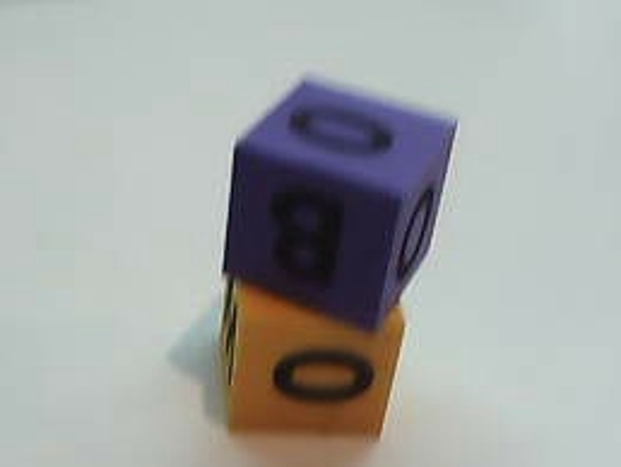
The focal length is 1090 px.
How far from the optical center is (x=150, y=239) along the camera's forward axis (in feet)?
1.418

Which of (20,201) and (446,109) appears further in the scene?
(446,109)

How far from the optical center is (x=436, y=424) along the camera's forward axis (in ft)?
1.213

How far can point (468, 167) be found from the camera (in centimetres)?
51.0

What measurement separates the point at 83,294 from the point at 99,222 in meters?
0.047

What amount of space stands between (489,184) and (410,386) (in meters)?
0.146

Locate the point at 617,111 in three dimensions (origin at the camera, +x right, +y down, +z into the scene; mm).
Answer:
(155, -62, 572)

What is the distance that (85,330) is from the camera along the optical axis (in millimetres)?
383

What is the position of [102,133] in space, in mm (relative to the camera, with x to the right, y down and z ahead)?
(-95, -46, 493)

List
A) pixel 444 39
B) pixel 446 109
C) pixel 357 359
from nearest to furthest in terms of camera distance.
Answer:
pixel 357 359 → pixel 446 109 → pixel 444 39

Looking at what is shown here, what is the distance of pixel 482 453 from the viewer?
362 millimetres

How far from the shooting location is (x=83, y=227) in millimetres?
432

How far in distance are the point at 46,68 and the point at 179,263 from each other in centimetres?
16.9

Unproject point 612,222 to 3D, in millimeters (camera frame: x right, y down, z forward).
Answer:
(129, -5, 486)

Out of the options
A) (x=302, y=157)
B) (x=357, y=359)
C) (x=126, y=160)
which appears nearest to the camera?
(x=302, y=157)

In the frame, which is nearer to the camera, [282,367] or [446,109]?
[282,367]

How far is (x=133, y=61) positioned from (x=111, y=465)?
0.893 ft

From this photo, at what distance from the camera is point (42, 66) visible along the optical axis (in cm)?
53.8

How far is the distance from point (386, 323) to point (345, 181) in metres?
0.053

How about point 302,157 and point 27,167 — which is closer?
point 302,157

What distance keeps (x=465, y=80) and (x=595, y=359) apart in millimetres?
213

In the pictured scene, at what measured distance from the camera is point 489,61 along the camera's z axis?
0.603 m

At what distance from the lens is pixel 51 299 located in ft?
1.292
